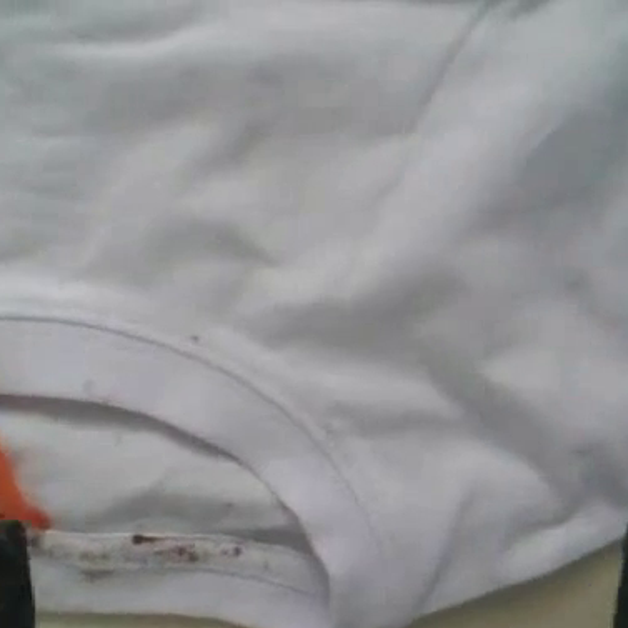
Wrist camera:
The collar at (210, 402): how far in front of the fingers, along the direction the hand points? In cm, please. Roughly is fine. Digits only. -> 9
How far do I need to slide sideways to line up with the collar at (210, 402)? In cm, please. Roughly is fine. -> 3 left
